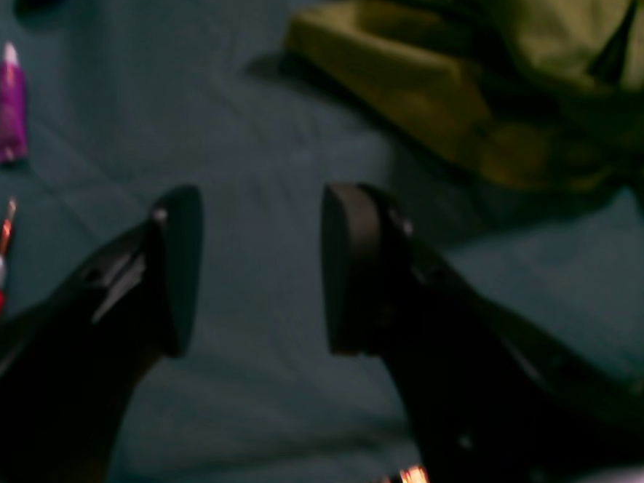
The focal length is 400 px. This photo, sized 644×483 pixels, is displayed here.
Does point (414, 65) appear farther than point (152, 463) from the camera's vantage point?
Yes

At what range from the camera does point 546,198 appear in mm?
254

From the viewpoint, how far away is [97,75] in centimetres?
27.2

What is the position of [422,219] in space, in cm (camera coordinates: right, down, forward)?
(5.9, -1.3, 24.8)

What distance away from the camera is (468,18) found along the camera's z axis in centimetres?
24.4

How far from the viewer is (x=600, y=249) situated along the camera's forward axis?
0.246 m

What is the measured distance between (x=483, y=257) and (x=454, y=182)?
49mm

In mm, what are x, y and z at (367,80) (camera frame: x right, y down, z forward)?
(27, -101, 256)

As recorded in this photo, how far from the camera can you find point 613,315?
235 mm

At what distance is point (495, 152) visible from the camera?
0.802 ft

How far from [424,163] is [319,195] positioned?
2.73 inches

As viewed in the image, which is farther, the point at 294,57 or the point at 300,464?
the point at 294,57

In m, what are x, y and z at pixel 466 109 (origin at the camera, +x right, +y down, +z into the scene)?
(0.082, -0.076, 0.240)

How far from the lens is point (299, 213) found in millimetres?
246

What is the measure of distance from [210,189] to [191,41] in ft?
0.393

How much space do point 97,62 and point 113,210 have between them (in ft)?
0.391

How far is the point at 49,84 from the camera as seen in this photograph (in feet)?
0.879

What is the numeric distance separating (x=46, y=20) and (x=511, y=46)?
323 millimetres

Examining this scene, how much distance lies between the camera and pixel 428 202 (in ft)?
0.824

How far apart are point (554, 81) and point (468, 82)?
0.149 ft

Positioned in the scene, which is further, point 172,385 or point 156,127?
point 156,127
